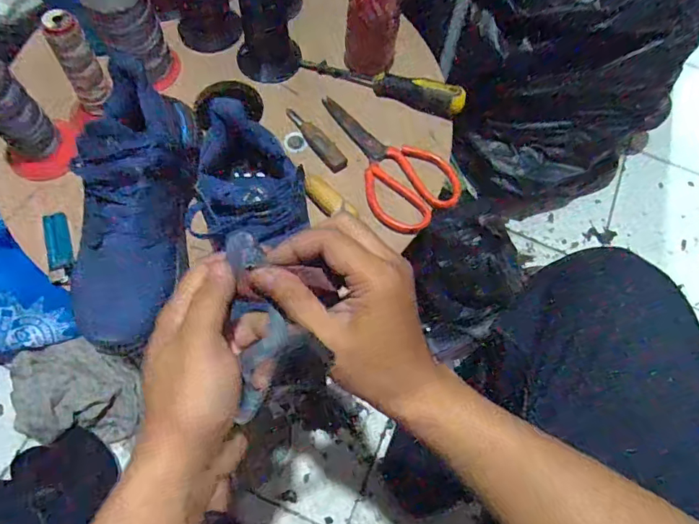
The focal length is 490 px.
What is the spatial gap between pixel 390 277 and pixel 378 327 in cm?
3.2

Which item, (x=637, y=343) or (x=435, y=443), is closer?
(x=435, y=443)

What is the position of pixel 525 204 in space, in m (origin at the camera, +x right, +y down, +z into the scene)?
(0.332, -0.108, 0.926)

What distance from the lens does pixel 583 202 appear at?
0.964 meters

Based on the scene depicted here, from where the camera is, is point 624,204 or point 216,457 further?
point 624,204

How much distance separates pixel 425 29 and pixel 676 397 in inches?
23.23

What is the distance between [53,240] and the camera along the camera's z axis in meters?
0.519

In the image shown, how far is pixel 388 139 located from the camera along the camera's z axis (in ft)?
1.941

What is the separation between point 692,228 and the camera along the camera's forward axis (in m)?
0.949

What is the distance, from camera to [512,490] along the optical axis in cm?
30.6

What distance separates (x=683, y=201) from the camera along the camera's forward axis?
97.5 cm

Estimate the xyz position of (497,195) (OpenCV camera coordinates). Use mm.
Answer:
(274, -124, 911)

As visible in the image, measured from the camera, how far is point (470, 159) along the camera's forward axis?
0.867 meters

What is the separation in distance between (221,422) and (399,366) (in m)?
0.113

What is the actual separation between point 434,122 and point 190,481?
46.5 cm

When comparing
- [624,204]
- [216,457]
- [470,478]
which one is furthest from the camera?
[624,204]

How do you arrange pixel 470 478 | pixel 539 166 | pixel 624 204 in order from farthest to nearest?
pixel 624 204 > pixel 539 166 > pixel 470 478

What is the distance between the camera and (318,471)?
0.764m

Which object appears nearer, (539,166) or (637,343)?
(637,343)

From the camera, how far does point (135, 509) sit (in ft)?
0.852

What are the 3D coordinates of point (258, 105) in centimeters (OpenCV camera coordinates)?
(-11.1, -19.0, 59.7)

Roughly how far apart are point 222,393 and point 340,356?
0.072m

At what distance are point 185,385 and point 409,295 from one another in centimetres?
14.2
